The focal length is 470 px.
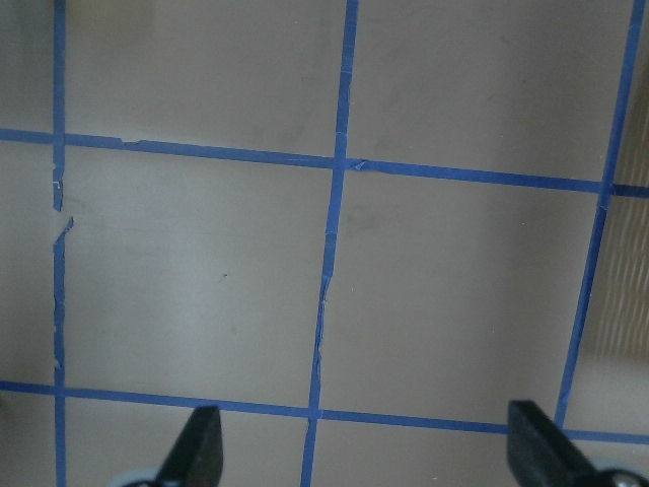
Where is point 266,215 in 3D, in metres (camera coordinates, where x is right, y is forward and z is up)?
(-0.054, 0.425, 0.025)

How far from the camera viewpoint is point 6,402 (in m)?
0.458

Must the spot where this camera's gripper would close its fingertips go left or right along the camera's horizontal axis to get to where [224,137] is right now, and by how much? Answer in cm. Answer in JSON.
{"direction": "left", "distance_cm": 10.1}

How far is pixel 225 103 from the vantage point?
40.7 centimetres

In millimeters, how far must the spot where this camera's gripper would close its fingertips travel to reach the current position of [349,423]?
325

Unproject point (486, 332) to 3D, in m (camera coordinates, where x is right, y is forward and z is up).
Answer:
(0.150, 0.445, -0.084)

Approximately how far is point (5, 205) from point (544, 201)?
484 millimetres

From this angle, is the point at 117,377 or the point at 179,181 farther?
the point at 117,377

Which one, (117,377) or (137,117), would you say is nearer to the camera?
(137,117)

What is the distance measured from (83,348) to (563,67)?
19.78 inches

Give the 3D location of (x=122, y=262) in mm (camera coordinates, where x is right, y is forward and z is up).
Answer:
(-188, 433, -17)

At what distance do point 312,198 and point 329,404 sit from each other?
0.201 metres

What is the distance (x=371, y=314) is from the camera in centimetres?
44.2

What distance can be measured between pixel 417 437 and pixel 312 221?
23.8cm

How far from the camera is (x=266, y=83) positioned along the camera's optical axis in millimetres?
405

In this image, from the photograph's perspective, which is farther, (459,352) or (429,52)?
(459,352)

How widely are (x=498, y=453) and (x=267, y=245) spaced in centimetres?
30.8

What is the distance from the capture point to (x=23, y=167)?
41.7 centimetres

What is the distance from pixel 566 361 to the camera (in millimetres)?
450

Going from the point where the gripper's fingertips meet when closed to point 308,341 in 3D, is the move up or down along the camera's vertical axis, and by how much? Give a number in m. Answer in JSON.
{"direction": "down", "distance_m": 0.035}

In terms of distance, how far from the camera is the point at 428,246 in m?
0.430

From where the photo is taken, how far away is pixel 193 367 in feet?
1.482

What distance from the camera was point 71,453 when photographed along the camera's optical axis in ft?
1.536

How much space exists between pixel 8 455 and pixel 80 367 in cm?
12.6

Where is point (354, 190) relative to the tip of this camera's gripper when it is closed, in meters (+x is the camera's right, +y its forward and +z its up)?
(0.013, 0.261, 0.105)
